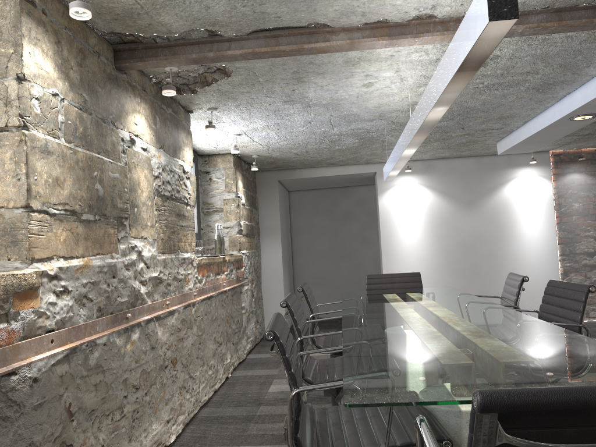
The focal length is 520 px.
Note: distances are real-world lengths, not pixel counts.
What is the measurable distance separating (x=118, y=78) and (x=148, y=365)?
150cm

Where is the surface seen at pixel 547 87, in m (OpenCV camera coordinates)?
(1.80, -0.98, 3.71)

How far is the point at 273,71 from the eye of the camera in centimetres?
306

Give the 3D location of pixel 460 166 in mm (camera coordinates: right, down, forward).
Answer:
(2075, -734, 6608)

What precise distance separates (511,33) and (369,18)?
686 millimetres

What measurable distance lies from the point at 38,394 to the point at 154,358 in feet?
3.63

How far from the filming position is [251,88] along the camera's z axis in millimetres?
3341

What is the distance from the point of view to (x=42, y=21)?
193 centimetres

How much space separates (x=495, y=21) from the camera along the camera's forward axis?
1275 mm

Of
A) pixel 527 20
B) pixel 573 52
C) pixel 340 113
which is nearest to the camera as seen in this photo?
pixel 527 20

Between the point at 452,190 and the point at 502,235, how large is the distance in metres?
0.84

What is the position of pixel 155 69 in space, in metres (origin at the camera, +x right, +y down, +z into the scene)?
(-0.81, -0.87, 2.91)

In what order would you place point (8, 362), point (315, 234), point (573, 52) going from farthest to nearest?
point (315, 234) → point (573, 52) → point (8, 362)

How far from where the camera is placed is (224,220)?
546 cm

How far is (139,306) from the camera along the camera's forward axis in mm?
2662

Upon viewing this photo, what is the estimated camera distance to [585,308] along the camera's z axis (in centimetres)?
253

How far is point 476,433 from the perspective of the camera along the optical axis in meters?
0.91

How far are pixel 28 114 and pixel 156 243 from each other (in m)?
1.29

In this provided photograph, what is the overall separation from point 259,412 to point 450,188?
165 inches

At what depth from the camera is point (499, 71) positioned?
3290 millimetres

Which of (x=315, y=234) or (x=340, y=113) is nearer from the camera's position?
(x=340, y=113)

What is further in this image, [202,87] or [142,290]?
[202,87]

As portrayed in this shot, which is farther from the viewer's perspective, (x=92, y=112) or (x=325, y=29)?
(x=325, y=29)
